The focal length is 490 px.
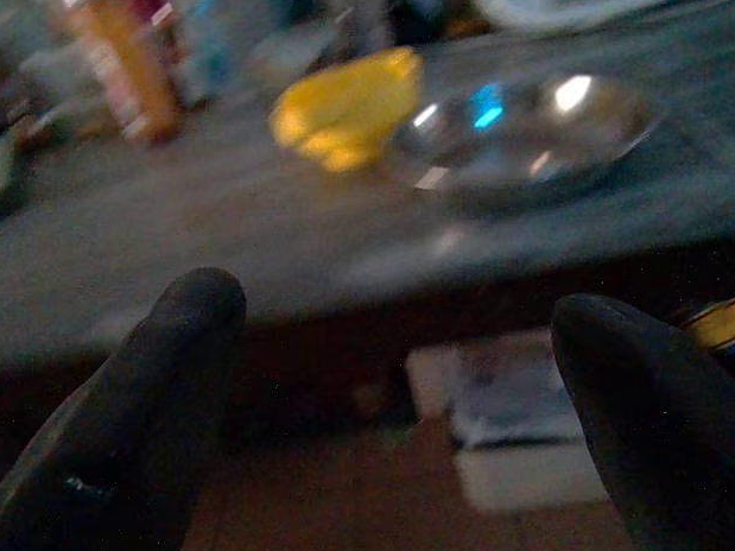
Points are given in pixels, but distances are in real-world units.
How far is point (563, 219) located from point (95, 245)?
30.8 centimetres

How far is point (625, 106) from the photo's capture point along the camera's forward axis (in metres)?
0.304

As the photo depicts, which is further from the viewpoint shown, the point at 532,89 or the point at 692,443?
the point at 532,89

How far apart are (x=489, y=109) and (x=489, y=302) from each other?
0.157 m

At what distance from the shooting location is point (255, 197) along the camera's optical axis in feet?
1.136

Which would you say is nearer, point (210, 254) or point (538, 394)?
point (210, 254)

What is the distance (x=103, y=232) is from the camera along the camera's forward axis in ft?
1.169

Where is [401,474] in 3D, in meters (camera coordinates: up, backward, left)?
(-0.379, -0.917, -0.066)

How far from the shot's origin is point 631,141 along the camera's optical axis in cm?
28.3

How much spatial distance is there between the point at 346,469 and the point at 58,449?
0.966m

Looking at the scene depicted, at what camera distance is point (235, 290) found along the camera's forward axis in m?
0.095

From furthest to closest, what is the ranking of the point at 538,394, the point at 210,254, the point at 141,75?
the point at 538,394 > the point at 141,75 > the point at 210,254

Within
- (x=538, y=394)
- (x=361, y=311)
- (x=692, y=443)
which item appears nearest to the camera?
(x=692, y=443)

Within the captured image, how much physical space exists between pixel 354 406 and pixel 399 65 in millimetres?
829

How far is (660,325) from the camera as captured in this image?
7.8 centimetres

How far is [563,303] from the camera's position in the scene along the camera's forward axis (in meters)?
0.097

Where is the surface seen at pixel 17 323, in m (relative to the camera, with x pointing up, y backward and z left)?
(-0.027, -0.273, 0.200)

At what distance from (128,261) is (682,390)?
310 mm

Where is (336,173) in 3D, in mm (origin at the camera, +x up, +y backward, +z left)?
(73, -347, 22)

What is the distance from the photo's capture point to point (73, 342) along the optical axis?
256 millimetres

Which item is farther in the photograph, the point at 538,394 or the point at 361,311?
the point at 538,394

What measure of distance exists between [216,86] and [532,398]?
2.037 ft

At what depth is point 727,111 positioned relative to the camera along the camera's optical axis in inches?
11.80
